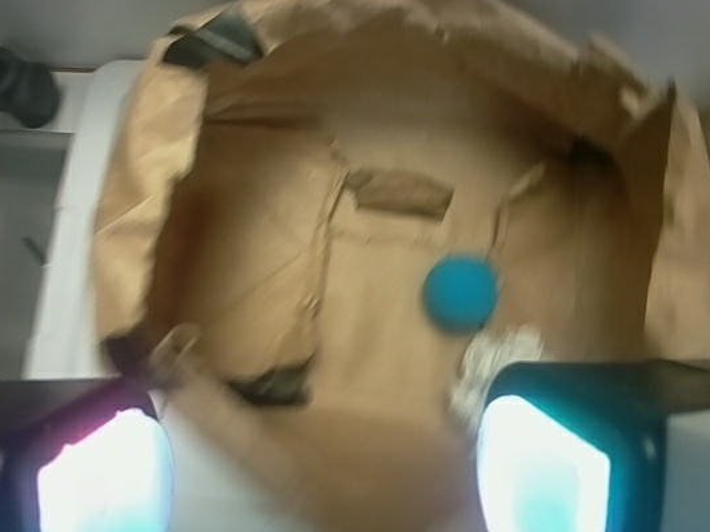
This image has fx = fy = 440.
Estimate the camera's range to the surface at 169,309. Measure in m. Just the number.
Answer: 0.247
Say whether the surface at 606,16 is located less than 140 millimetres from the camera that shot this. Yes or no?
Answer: No
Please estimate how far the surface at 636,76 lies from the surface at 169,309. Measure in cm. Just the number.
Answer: 24.7
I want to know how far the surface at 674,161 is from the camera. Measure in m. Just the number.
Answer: 0.166
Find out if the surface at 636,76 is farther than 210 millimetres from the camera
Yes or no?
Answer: No
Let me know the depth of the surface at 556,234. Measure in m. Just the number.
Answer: 0.267
